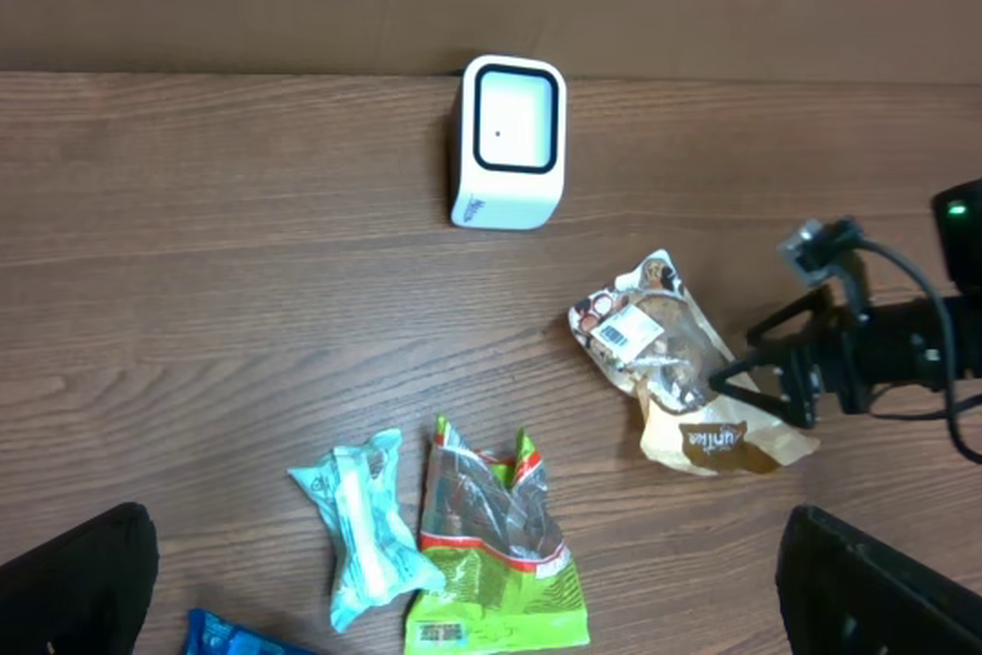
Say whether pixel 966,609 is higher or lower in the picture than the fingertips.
Pixel 966,609 is lower in the picture.
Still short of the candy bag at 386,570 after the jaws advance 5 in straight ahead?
yes
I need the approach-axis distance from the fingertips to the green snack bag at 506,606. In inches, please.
8.9 in from the fingertips.
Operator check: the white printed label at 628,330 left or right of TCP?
Right for the white printed label at 628,330.
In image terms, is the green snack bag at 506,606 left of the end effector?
no
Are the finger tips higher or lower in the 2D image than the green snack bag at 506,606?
In the 2D image, the finger tips appear higher than the green snack bag at 506,606.
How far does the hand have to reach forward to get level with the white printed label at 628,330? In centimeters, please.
I'd say 37.8 cm.
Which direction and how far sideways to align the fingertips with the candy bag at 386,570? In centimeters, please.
That's 5.0 cm left.
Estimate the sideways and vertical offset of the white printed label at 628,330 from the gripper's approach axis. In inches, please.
You'd move 5.6 in right and 5.9 in down.
